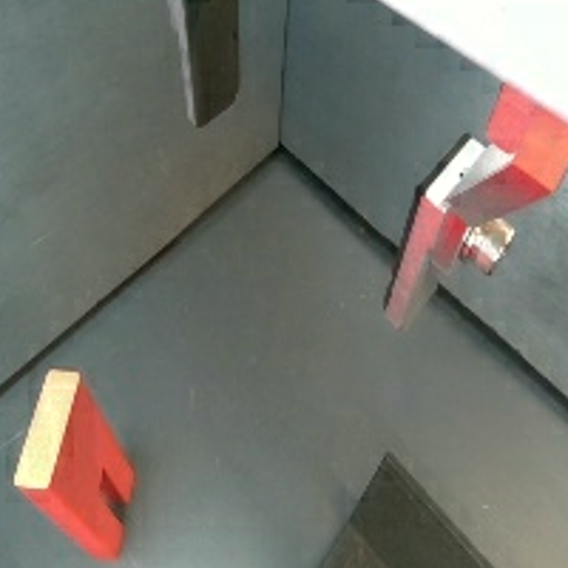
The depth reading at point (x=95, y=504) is 22.1cm.
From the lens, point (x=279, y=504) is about 27.3cm away.
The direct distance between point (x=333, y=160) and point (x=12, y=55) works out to 23.8cm.
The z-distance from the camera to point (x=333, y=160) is 37.8cm.
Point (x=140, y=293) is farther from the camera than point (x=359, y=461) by 5.3cm.
